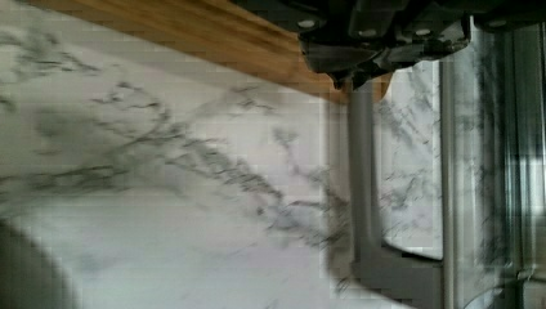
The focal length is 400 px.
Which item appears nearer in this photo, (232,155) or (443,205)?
(443,205)

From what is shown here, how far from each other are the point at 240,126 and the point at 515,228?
0.27 m

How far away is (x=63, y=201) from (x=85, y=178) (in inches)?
0.57

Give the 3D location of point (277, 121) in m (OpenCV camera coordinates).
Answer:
(-0.001, -0.019, 0.259)

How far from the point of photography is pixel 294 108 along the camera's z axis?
267mm

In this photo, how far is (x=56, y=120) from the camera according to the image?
0.19 m

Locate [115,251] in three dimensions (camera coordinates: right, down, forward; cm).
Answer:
(-8.3, 5.1, 20.2)

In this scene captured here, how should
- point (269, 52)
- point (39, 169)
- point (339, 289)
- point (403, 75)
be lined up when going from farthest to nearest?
point (403, 75) > point (339, 289) > point (269, 52) > point (39, 169)

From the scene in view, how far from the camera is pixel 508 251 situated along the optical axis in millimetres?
349

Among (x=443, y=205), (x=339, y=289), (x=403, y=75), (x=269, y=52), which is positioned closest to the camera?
(x=443, y=205)

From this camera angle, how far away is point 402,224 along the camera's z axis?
310 millimetres

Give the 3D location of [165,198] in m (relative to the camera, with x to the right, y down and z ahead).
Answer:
(-0.062, 0.027, 0.218)

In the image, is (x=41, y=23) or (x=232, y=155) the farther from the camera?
(x=232, y=155)

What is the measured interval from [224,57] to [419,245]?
0.21 metres

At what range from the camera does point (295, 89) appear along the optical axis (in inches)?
10.50

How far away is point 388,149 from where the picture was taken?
30.9cm

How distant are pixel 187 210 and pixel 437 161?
0.720 feet

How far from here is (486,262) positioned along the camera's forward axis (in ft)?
1.16

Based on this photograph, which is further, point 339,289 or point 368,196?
point 339,289

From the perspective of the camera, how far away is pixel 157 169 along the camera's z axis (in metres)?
0.22

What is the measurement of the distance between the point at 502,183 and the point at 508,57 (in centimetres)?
11.6

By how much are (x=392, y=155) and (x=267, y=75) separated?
12.5 cm

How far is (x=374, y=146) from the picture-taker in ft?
0.82
